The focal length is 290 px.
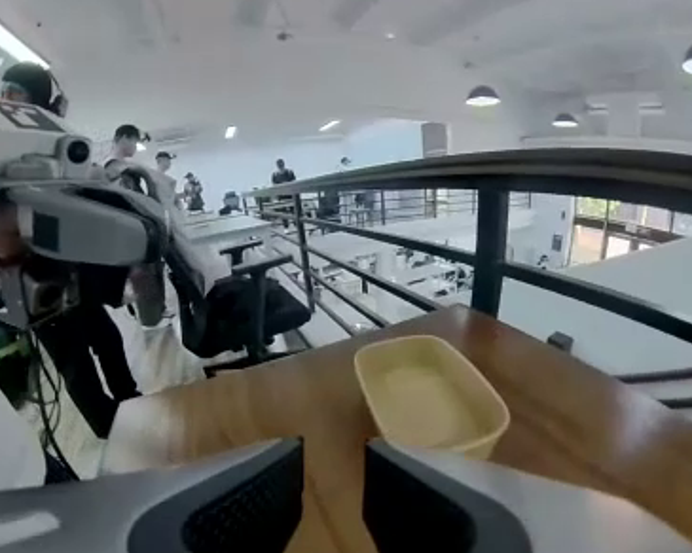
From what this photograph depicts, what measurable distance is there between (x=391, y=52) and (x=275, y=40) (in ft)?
6.201

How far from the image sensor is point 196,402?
33.2cm

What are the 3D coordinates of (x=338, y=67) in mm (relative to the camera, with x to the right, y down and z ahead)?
(-116, -3436, 4188)

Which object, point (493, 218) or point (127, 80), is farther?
point (127, 80)

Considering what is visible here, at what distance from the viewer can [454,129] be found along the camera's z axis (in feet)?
17.704

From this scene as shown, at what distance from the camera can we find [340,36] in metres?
3.773

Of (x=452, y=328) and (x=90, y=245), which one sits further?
(x=452, y=328)

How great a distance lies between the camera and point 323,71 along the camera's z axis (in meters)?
4.177

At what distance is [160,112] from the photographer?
12.537 feet

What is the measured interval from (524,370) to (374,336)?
0.230 meters

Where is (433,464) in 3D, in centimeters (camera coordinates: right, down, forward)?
(2.6, 5.6, 7.4)

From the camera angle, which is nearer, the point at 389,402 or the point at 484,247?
the point at 389,402

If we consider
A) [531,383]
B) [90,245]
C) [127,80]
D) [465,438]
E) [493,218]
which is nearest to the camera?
[90,245]

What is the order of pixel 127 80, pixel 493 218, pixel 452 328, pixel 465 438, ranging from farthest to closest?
1. pixel 127 80
2. pixel 493 218
3. pixel 452 328
4. pixel 465 438

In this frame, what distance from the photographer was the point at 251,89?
4.090 metres

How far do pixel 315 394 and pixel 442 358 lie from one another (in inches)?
6.41

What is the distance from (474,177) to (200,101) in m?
4.968

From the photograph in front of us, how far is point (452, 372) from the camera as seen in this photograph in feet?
1.020

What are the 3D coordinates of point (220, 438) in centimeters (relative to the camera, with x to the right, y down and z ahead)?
(-14.0, 17.9, 27.5)

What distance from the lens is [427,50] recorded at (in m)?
4.237

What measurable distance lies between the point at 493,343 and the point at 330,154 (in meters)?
5.724

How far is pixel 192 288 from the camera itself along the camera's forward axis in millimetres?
1026

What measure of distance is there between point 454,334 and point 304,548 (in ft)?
1.179
